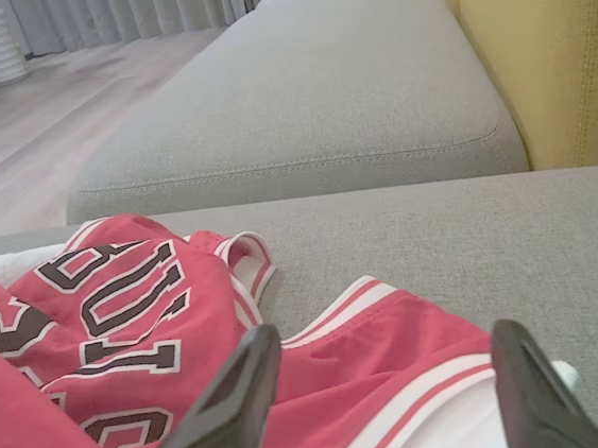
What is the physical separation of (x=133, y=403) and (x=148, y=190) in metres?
0.460

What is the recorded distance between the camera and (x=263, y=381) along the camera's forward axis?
9.2 centimetres

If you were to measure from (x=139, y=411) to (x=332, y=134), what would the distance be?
1.490 feet

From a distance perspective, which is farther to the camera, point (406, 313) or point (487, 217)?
point (487, 217)

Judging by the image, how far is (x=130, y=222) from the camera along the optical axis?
296mm

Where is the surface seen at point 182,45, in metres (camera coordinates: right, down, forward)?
(-0.671, -1.041, 3.386)

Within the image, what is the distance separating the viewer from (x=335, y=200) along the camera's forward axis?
41.1 cm

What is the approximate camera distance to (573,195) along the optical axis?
1.105 feet

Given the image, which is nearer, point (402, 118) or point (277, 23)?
point (402, 118)

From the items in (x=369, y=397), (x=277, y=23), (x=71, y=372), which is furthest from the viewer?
(x=277, y=23)

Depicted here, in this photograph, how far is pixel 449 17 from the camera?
1.065m

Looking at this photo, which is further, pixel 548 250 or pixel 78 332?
pixel 548 250

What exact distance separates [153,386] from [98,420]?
0.081 ft

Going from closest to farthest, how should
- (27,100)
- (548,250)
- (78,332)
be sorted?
1. (78,332)
2. (548,250)
3. (27,100)

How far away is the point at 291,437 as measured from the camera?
186 millimetres

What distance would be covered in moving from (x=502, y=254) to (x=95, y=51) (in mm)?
3938

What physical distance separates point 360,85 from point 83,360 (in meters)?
0.545

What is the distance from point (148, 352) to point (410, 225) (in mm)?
193

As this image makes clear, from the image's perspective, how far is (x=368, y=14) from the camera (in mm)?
1110

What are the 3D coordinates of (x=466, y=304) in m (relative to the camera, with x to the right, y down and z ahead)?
(0.085, 0.040, 0.254)

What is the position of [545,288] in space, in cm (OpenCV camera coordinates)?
(12.6, 3.2, 25.3)

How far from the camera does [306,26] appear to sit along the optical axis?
108.6 centimetres

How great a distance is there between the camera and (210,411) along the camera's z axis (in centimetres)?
8.3
